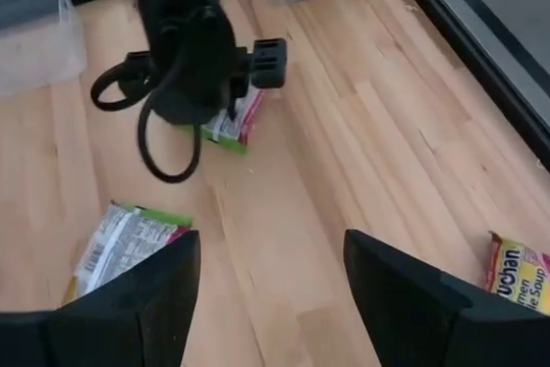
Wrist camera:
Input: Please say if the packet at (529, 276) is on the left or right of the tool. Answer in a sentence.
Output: For the packet at (529, 276), it's right.
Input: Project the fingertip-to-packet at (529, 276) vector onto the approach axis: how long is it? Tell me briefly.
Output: 16.8 centimeters more.
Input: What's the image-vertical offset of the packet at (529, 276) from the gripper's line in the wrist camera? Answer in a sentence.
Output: Move 13.5 centimeters down.
